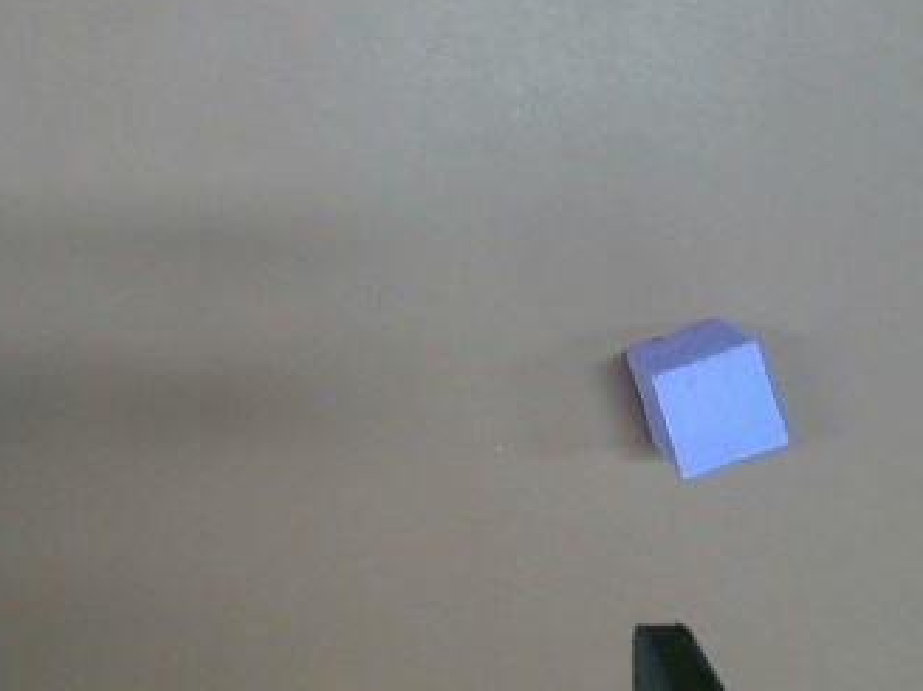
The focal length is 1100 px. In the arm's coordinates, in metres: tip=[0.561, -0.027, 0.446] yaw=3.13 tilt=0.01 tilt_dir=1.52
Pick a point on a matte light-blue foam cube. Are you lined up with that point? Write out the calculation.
Matte light-blue foam cube: at (704, 379)
Going straight down, the gripper lands at: (360, 253)
Error right in the picture ~ 0.177 m
Error up in the picture ~ -0.062 m
Picture right, in the arm's axes = (cos(yaw), sin(yaw)) = (cos(3.13), sin(3.13)) = (-1.000, 0.012)
Picture up, in the arm's axes = (-sin(yaw), cos(yaw)) = (-0.012, -1.000)
Move = error right * picture right + error up * picture up = 0.177 * (-1.000, 0.012) + (-0.062) * (-0.012, -1.000) = (-0.176, 0.064) m
New position = tip + move = (0.561, -0.027) + (-0.176, 0.064) = (0.385, 0.037) m
Length of the move = sqrt((-0.176)**2 + 0.064**2) = 0.187 m
Lined up (within 0.02 m)? 0.187 >= 0.02, so no
